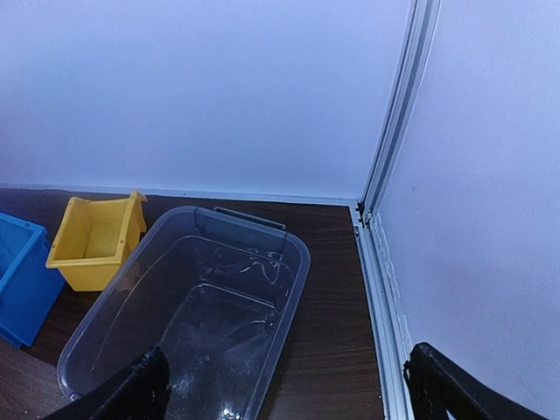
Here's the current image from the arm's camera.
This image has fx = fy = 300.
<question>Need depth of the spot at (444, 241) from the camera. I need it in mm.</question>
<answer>320 millimeters</answer>
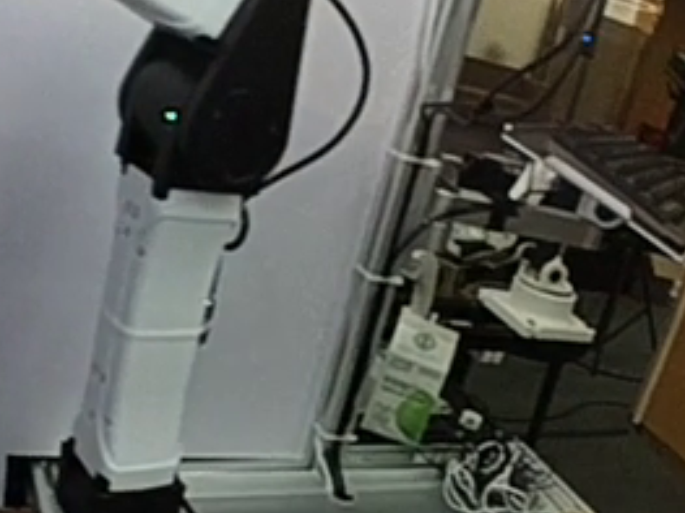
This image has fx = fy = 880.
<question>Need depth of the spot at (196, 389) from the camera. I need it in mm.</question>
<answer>805 millimeters</answer>
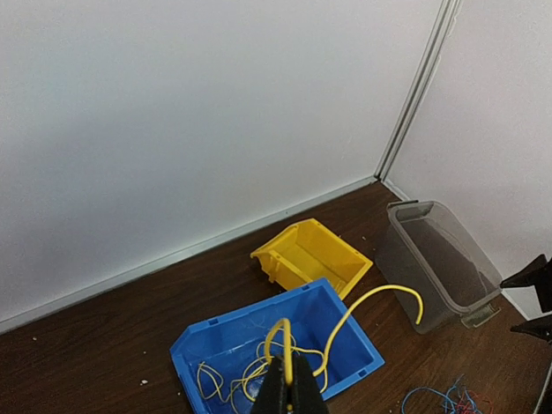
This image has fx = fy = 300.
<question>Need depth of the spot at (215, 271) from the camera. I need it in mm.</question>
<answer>525 millimeters</answer>
